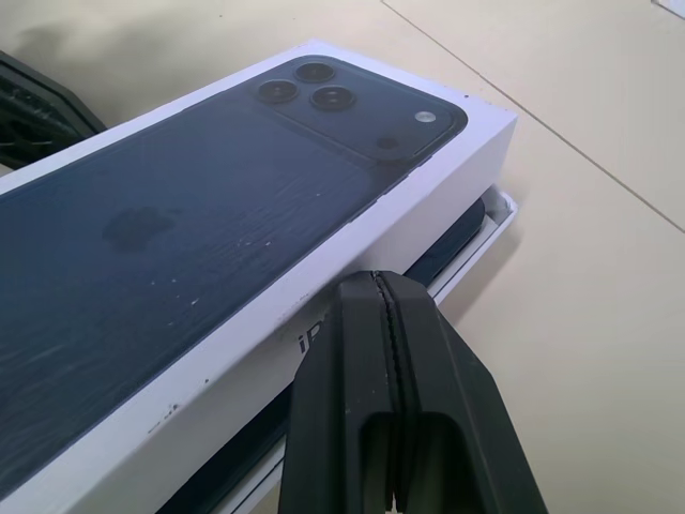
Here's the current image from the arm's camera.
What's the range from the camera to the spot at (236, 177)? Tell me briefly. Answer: In this image, the depth of the spot at (236, 177) is roughly 11.6 cm.
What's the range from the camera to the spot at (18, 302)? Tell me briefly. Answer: In this image, the depth of the spot at (18, 302) is roughly 8.9 cm.
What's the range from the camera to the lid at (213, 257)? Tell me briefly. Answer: In this image, the depth of the lid at (213, 257) is roughly 9.7 cm.
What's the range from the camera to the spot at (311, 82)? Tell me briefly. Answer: In this image, the depth of the spot at (311, 82) is roughly 15.2 cm.
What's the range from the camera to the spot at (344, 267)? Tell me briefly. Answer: In this image, the depth of the spot at (344, 267) is roughly 9.5 cm.
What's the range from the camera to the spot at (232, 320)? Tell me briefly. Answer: In this image, the depth of the spot at (232, 320) is roughly 8.6 cm.
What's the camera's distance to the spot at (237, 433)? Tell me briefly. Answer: In camera coordinates, the spot at (237, 433) has a depth of 9.8 cm.
